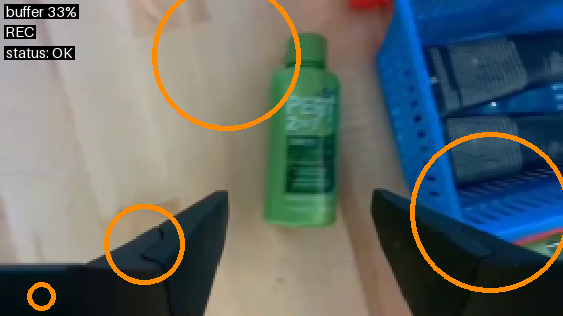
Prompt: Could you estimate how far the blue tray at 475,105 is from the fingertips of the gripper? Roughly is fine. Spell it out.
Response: one hundred twenty millimetres

